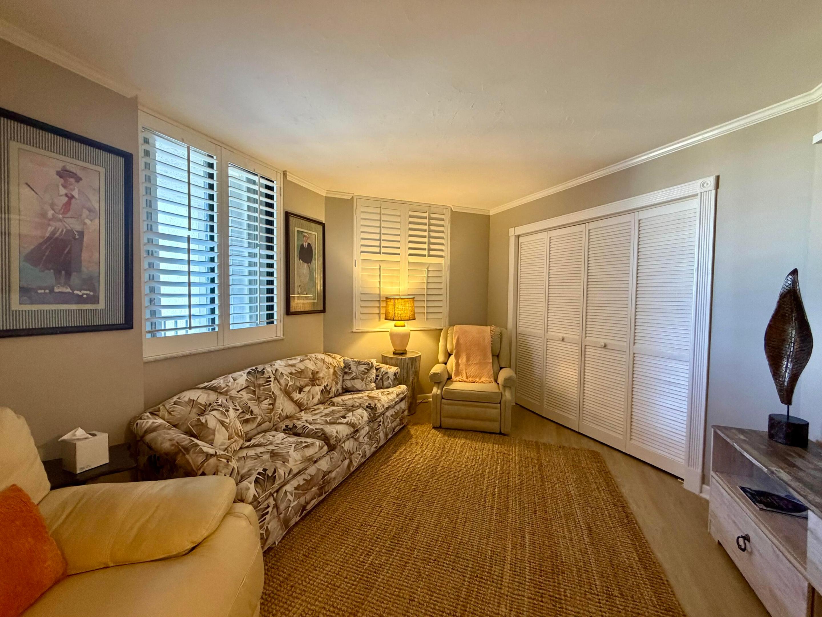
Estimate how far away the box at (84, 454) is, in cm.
154.2
